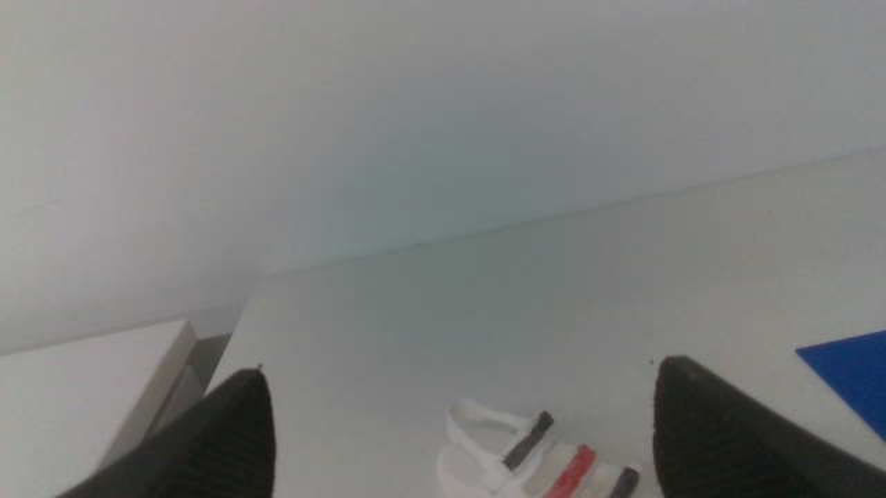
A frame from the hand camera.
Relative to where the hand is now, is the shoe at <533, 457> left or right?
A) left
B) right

B

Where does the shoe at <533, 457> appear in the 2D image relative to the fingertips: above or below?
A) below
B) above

A

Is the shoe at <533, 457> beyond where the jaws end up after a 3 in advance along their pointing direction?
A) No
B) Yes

B

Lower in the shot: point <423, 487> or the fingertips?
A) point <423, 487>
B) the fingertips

A

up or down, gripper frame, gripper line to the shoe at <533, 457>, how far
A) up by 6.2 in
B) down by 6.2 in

B

